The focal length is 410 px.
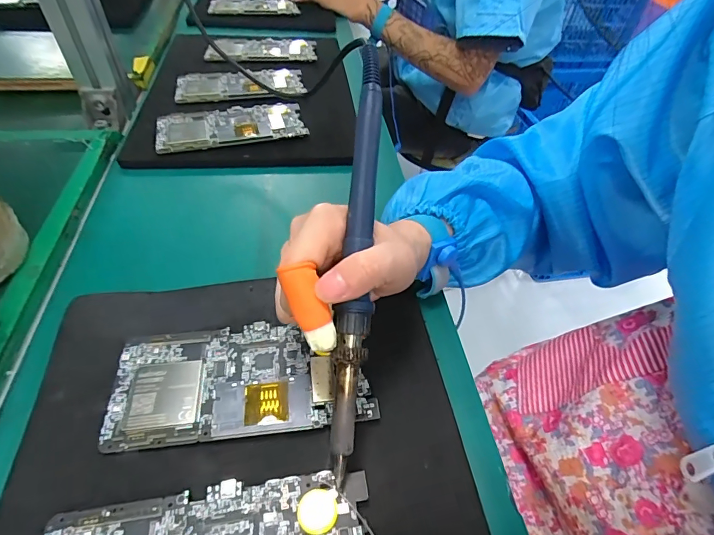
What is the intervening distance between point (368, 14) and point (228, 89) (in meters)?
0.395

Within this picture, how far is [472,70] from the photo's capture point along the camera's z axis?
2.408ft

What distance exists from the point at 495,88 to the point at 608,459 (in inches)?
30.33

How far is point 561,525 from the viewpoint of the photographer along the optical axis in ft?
0.964

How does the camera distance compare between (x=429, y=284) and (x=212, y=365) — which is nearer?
(x=212, y=365)

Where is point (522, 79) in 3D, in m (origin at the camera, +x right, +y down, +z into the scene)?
(0.349, -0.396, 0.860)

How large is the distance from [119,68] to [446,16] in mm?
572

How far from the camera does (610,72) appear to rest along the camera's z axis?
286 millimetres

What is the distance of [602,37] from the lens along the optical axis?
148.1 cm

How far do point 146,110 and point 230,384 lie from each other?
14.38 inches

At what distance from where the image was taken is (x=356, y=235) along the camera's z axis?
0.218 meters

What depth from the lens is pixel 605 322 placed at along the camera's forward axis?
0.371 m

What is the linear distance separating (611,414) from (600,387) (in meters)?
0.023

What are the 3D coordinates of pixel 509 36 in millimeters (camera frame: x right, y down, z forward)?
(244, -370, 653)

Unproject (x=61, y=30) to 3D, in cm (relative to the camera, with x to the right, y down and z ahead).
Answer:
(-29.3, -23.5, 40.4)

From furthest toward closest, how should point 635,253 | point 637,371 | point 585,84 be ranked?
1. point 585,84
2. point 635,253
3. point 637,371

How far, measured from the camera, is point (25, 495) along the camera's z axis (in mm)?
211

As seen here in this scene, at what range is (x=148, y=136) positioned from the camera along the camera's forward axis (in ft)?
1.436

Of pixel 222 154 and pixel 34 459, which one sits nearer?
pixel 34 459

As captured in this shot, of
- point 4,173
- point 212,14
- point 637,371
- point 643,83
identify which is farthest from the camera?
point 212,14

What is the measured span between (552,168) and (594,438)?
0.204 m

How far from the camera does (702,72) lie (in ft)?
0.789
